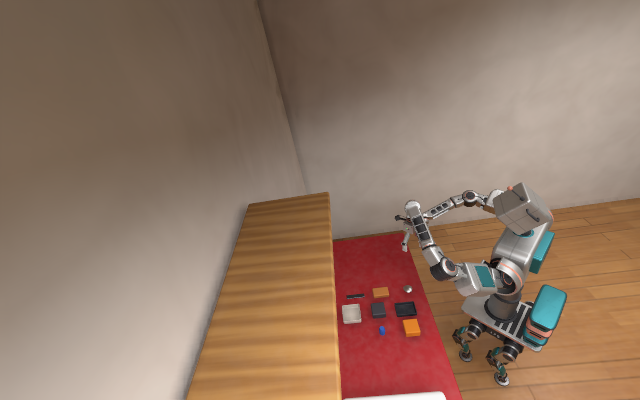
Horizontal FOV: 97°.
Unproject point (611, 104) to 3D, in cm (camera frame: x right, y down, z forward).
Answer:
(268.5, -88.0, 259.4)

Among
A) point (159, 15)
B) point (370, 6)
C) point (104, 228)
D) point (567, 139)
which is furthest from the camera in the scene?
point (567, 139)

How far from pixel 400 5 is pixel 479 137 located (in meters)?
1.44

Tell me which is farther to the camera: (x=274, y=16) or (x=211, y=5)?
(x=274, y=16)

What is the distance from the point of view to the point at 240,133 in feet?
4.38

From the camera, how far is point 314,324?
2.398 feet

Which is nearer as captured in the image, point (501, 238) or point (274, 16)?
point (501, 238)

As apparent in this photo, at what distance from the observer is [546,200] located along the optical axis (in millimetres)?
3250

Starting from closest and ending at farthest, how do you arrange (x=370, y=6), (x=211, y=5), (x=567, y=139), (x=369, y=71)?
(x=211, y=5), (x=370, y=6), (x=369, y=71), (x=567, y=139)

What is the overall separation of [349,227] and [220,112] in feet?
8.39

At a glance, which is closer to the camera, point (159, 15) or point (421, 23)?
point (159, 15)

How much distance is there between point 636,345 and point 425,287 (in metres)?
1.52

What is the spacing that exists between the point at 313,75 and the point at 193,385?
233.4 centimetres

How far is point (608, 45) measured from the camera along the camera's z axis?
2305 mm

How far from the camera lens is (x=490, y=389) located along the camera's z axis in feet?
6.79

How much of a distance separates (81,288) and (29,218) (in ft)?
0.45

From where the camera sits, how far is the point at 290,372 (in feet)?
2.13

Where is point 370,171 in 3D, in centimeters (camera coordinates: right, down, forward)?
(53.8, -30.4, 300.3)

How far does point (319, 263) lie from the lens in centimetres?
89.1

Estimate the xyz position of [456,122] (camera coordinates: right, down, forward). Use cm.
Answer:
(130.2, -73.9, 268.6)

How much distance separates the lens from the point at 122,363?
0.52 metres

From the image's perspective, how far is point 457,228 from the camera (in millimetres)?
3365

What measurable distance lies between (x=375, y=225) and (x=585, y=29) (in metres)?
2.51
